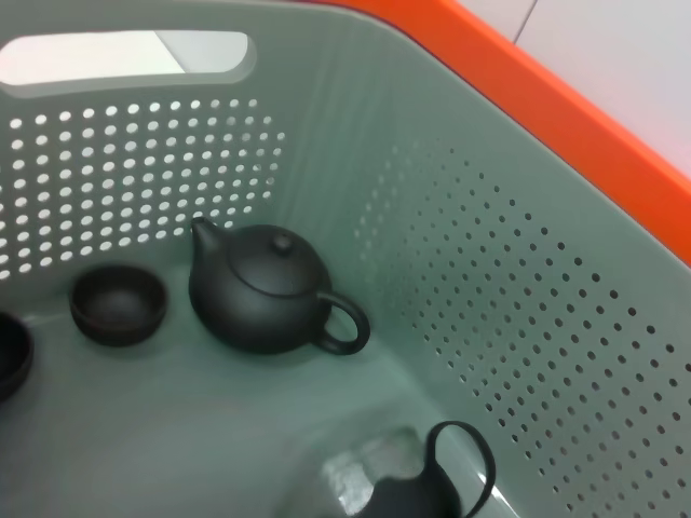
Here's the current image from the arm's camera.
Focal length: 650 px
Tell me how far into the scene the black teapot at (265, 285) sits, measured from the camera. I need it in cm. 35.2 centimeters
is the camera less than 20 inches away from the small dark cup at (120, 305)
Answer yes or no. yes
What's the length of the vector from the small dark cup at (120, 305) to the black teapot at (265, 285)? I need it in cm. 7.5 centimeters
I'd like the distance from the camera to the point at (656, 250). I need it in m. 0.260 meters
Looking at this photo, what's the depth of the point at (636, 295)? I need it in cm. 27.2 centimeters
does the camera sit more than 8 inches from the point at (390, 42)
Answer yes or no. yes
